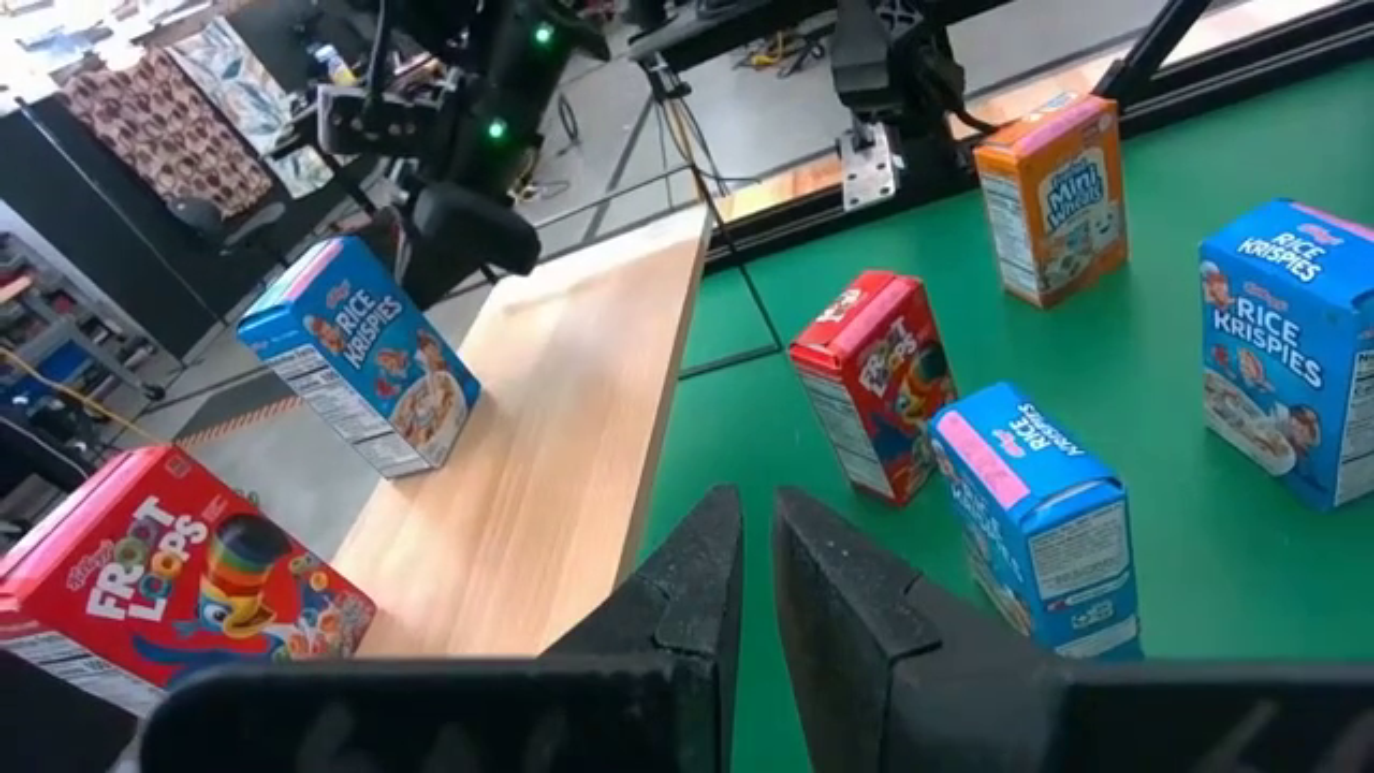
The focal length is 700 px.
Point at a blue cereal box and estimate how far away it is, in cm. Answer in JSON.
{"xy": [335, 329], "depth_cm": 35.0}
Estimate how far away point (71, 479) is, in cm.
263.4
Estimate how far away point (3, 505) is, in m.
3.423
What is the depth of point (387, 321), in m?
0.383
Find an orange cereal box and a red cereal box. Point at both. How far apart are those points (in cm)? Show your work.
Orange cereal box: pixel (1046, 162), depth ≈ 42.9 cm
Red cereal box: pixel (866, 353), depth ≈ 36.5 cm
Offset across the image ≈ 17.8 cm
Depth offset = 42.9 − 36.5 = 6.4 cm
Straight-line distance = √(offset across the image² + depth offset²) = √(17.8² + 6.4²) = 18.9 cm
